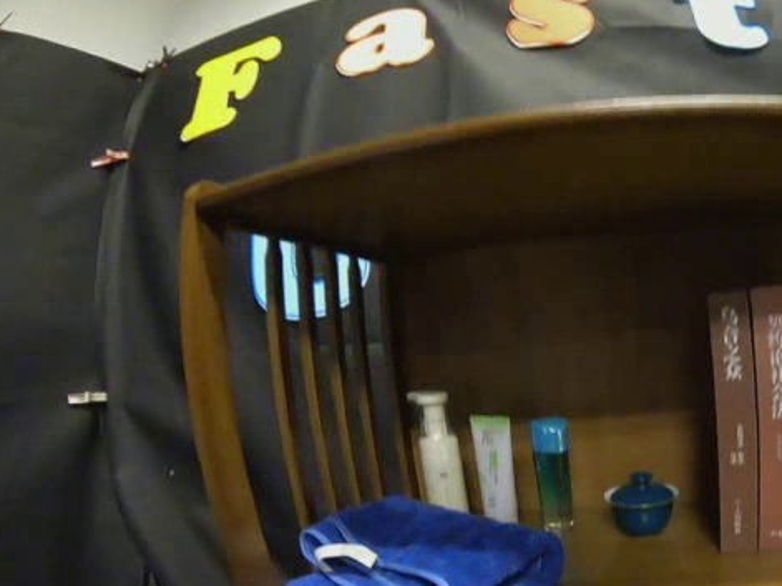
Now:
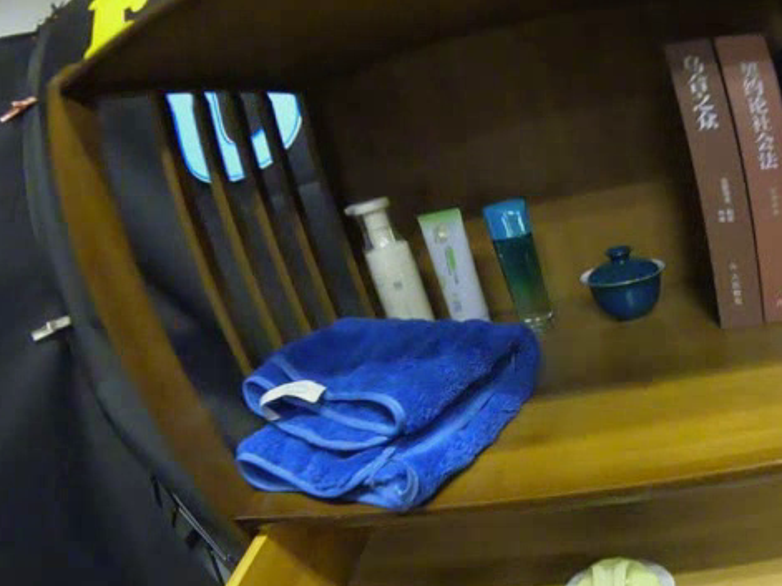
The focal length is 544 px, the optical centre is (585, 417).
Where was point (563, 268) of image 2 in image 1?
[590, 481]
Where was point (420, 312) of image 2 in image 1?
[459, 502]
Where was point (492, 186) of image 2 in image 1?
[538, 394]
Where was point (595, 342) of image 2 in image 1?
[610, 553]
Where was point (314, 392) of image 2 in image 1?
[368, 557]
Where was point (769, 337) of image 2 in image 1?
[760, 563]
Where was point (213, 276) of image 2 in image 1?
[292, 431]
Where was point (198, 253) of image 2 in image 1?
[283, 407]
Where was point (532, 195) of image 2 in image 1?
[572, 411]
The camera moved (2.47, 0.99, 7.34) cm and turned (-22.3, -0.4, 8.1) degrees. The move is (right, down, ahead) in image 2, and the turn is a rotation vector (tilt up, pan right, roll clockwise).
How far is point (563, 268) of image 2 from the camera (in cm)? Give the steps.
Match in image 1: (590, 481)
Lens distortion: too large to triangulate
Estimated depth ~ 56.3 cm
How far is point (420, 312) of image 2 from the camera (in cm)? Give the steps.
Match in image 1: (459, 502)
Lens distortion: too large to triangulate
Estimated depth ~ 49.6 cm
